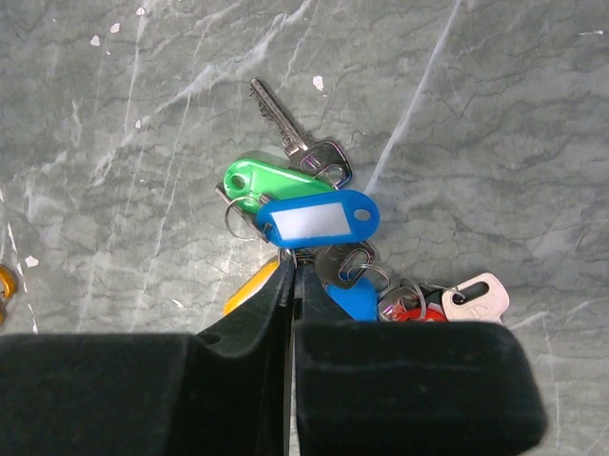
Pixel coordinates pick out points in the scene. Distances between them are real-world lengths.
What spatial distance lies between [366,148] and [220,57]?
6.5cm

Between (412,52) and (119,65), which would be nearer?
(412,52)

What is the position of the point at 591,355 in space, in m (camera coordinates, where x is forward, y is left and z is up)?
(0.147, -0.111, -0.052)

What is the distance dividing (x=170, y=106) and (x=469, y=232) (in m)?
0.128

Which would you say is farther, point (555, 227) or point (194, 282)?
point (194, 282)

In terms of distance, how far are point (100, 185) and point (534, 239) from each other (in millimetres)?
185

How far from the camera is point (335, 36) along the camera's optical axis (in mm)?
130

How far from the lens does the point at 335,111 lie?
138mm

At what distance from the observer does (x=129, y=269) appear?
0.602ft

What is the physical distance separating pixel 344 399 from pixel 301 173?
117 mm

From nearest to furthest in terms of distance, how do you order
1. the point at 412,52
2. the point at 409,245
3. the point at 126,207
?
the point at 412,52, the point at 409,245, the point at 126,207

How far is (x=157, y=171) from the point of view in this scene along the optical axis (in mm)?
162

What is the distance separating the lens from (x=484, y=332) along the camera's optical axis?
41 mm

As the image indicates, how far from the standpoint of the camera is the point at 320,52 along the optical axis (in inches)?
5.22

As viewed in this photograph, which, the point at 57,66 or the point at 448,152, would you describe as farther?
the point at 57,66

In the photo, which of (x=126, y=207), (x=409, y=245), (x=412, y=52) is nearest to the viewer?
(x=412, y=52)

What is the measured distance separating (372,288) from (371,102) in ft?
0.239

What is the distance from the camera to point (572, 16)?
0.373 feet

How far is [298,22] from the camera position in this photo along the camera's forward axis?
0.131m

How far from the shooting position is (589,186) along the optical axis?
0.419 feet

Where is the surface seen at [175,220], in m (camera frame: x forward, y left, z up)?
(0.168, 0.061, 0.002)

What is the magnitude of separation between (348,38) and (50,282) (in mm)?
193

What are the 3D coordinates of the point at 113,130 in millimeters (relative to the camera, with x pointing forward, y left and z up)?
(160, 86, 41)
